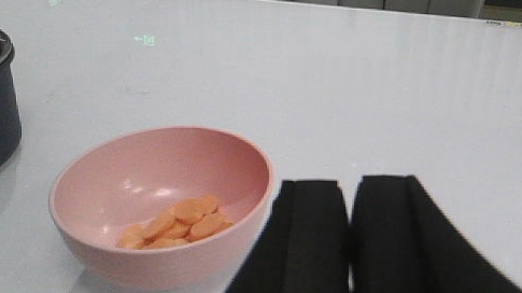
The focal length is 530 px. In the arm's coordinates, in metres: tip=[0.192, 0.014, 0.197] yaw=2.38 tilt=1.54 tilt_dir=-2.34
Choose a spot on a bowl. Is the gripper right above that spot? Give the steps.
Bowl: pixel (118, 185)
Spot straight below the gripper: (350, 219)
Gap right in the image ≈ -0.146 m
Gap up in the image ≈ 0.204 m
Image right, in the arm's axes = (cos(yaw), sin(yaw)) = (cos(2.38), sin(2.38)) = (-0.724, 0.690)
Image up, in the arm's axes = (-sin(yaw), cos(yaw)) = (-0.690, -0.724)
Move = gap right * image right + gap up * image up = -0.146 * (-0.724, 0.690) + 0.204 * (-0.690, -0.724) = (-0.035, -0.248) m
New position = tip + move = (0.192, 0.014) + (-0.035, -0.248) = (0.157, -0.234) m
Distance to move = sqrt((-0.035)^2 + (-0.248)^2) = 0.250 m
Lined up (within 0.02 m)? 0.250 >= 0.02, so no
